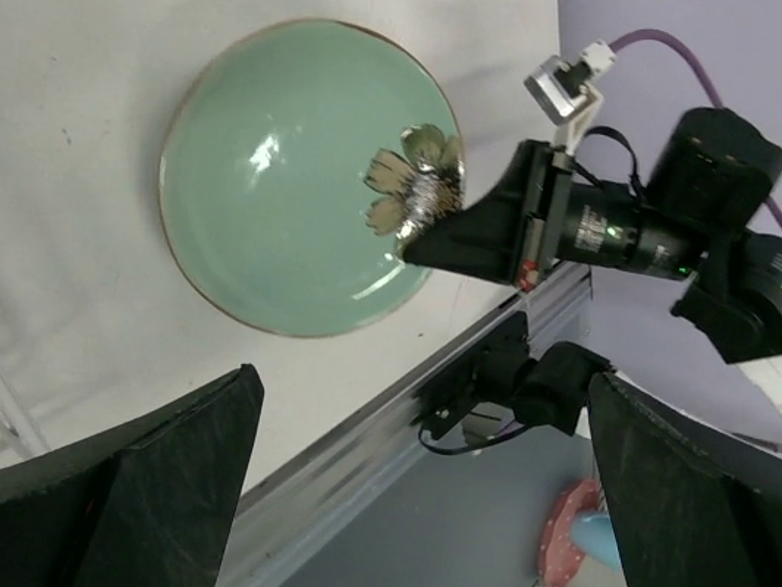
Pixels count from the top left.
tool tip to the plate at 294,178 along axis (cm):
22.7
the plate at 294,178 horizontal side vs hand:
left
